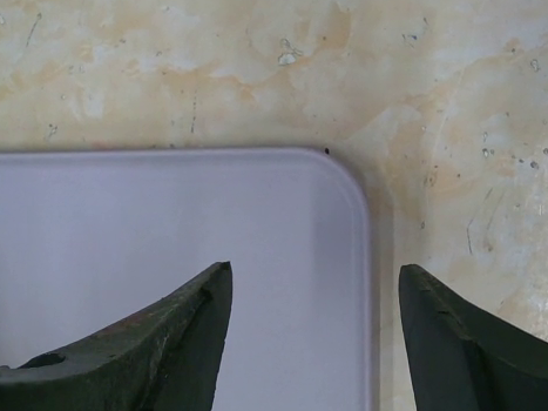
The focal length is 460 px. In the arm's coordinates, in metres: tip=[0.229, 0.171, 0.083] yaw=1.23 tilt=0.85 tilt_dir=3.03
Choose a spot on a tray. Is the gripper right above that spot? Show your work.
Tray: pixel (73, 240)
Going straight down, the gripper lands at: (354, 245)
Gap right in the image ≈ -0.157 m
Gap up in the image ≈ -0.004 m
Image right, in the arm's axes = (cos(yaw), sin(yaw)) = (cos(1.23), sin(1.23)) = (0.334, 0.942)
Image up, in the arm's axes = (-sin(yaw), cos(yaw)) = (-0.942, 0.334)
Move = gap right * image right + gap up * image up = -0.157 * (0.334, 0.942) + (-0.004) * (-0.942, 0.334) = (-0.049, -0.149) m
Target = tip + move = (0.229, 0.171) + (-0.049, -0.149) = (0.180, 0.022) m
Distance to move = sqrt((-0.049)^2 + (-0.149)^2) = 0.157 m
Lined up (within 0.02 m)? 0.157 >= 0.02, so no
